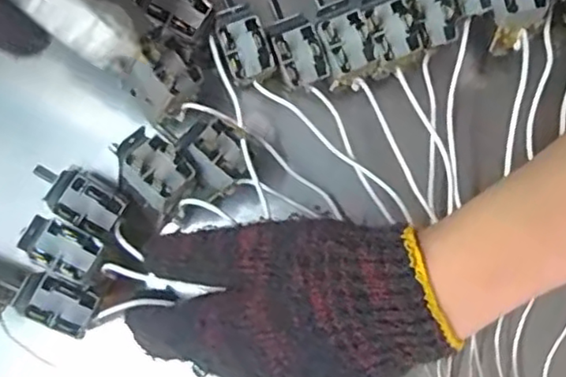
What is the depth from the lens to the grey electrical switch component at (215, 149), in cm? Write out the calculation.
Opposite edges: (200, 115), (233, 187)
True size across the line of sight ≈ 4.0 cm
Apparent size = √((233 − 200)² + (187 − 115)²) = 79 px
Focal length ≈ 630 px
Distance from the camera = focal length × true size ÷ apparent size = 630 × 4.0 ÷ 79 = 31.9 cm
